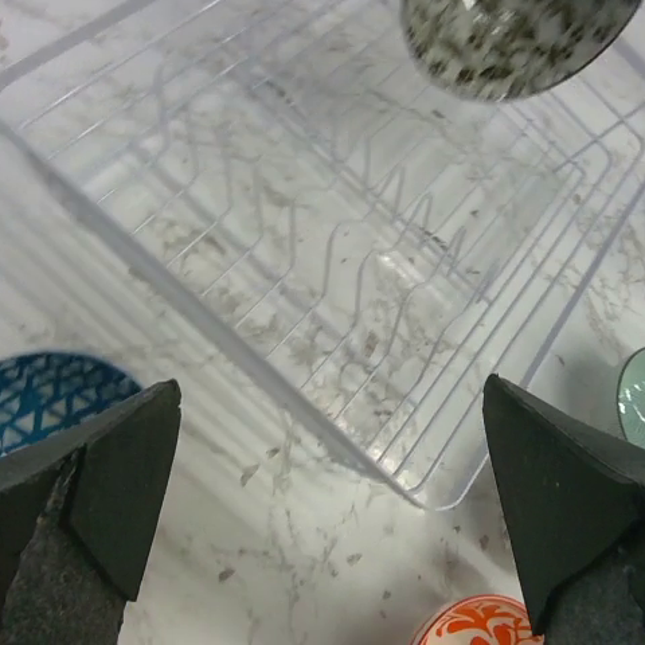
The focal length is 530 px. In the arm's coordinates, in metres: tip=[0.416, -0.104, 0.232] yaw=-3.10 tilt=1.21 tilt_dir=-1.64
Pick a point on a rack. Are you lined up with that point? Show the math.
Rack: at (383, 241)
Where the gripper would land if lowered straight down: (240, 451)
Error right in the picture ≈ 0.107 m
Error up in the picture ≈ 0.169 m
Picture right, in the arm's axes = (cos(yaw), sin(yaw)) = (cos(-3.10), sin(-3.10)) = (-0.999, -0.042)
Picture up, in the arm's axes = (-sin(yaw), cos(yaw)) = (0.042, -0.999)
Move = error right × picture right + error up × picture up = 0.107 × (-0.999, -0.042) + 0.169 × (0.042, -0.999) = (-0.100, -0.173) m
Target = tip + move = (0.416, -0.104) + (-0.100, -0.173) = (0.316, -0.277) m
Distance to move = √((-0.100)² + (-0.173)²) = 0.200 m
Lined up (within 0.02 m)? 0.200 ≥ 0.02, so no
